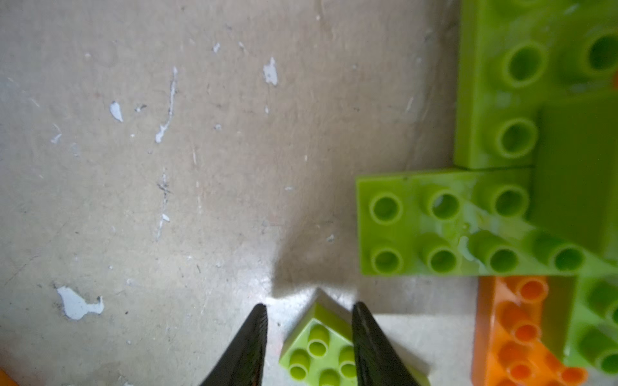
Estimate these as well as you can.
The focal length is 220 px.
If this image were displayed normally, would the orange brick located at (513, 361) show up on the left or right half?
Right
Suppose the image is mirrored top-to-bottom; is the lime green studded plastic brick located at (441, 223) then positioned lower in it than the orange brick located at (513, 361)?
Yes
